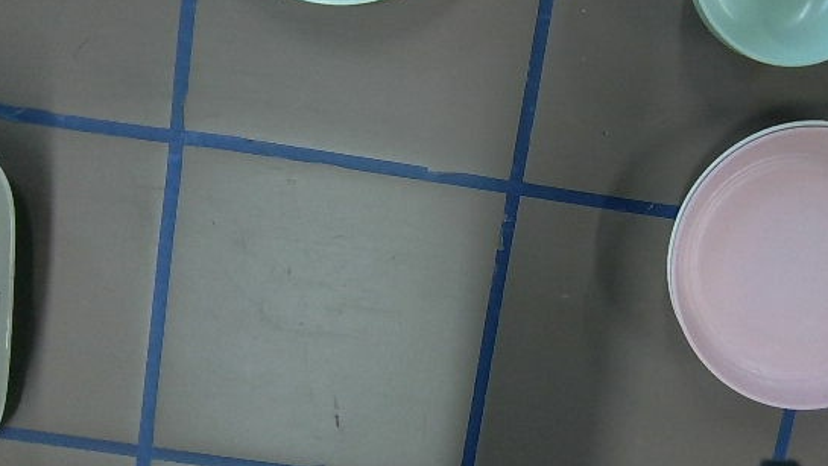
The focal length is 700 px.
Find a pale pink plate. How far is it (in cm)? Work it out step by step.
Position in the image: (810, 263)
Edges: (806, 122), (806, 410)
Span in pixels = 410 − 122 = 288 px
Physical span ≈ 20.9 cm
Distance = focal length × physical span / span in pixels = 700 × 20.9 / 288 = 50.8 cm
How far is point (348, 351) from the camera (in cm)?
52.8
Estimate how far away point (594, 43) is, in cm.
50.4
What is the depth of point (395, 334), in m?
0.53
